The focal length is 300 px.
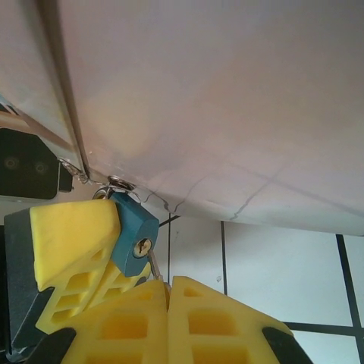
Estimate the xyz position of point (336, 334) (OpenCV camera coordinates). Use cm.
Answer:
(7.5, 7.4, 14.8)

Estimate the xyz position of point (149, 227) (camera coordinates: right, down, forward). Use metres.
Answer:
(-0.012, 0.017, 0.109)

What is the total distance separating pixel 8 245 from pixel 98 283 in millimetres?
47

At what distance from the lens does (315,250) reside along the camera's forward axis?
16.8cm

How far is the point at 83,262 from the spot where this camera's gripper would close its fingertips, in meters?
0.035

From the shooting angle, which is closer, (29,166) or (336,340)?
(336,340)

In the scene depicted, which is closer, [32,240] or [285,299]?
[32,240]

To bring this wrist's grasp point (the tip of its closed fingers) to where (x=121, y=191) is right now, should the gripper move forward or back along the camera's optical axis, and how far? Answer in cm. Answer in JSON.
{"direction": "forward", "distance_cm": 3.0}

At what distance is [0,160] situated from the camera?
0.167 m

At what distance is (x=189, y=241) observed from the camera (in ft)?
0.954

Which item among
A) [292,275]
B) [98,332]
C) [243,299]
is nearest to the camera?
[98,332]

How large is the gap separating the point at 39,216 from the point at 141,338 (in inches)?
2.79

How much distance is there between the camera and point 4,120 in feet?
2.502

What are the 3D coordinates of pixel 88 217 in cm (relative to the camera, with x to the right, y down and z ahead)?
(-3.6, 1.3, 11.2)

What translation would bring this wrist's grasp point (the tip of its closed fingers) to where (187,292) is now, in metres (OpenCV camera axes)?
(0.006, -0.005, -0.012)

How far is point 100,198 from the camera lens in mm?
126

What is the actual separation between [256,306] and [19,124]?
79.3cm

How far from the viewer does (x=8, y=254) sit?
0.424ft

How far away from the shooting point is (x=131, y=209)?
0.111 metres

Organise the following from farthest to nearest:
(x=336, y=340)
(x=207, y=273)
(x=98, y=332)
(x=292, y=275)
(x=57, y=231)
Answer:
(x=207, y=273) > (x=292, y=275) > (x=336, y=340) > (x=57, y=231) > (x=98, y=332)

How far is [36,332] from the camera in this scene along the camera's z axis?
11.7cm

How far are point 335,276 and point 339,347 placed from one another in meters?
0.033

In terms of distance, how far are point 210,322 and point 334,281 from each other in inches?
4.30

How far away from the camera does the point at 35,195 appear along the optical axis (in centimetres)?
18.1

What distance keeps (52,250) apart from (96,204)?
0.076 ft

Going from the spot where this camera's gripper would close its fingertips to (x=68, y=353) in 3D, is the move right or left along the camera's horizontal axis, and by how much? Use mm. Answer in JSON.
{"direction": "left", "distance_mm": 17}
